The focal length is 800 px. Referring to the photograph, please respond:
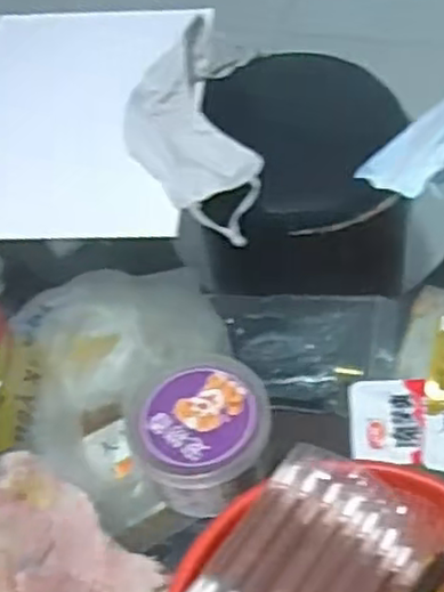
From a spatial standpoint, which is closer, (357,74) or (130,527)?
(130,527)

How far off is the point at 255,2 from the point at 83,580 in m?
1.465

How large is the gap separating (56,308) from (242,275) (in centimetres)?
35.1

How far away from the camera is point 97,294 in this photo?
0.636 metres

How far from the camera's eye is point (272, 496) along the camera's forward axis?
0.359 metres

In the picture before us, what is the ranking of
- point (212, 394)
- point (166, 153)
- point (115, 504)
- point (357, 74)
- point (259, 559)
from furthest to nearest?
point (357, 74) > point (166, 153) > point (115, 504) > point (212, 394) > point (259, 559)

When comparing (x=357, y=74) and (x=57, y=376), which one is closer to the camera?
(x=57, y=376)

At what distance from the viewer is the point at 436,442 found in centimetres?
45.3

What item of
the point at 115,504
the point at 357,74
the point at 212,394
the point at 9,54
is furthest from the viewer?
the point at 357,74

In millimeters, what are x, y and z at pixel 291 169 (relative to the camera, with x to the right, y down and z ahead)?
(79, -142, 903)

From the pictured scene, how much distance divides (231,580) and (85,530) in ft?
0.450

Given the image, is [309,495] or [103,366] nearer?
[309,495]

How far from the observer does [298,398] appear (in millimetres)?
675

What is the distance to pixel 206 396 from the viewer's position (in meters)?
0.442

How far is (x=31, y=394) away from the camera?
59.6 centimetres

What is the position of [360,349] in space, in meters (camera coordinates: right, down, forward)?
(0.124, 0.048, 0.704)

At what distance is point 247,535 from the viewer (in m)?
0.350

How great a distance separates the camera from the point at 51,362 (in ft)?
1.961

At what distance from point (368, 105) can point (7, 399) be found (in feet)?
1.625

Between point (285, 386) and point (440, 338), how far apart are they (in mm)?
209

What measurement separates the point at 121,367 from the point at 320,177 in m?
0.392

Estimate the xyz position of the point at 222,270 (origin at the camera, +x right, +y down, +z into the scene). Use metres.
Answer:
(0.001, -0.028, 0.937)
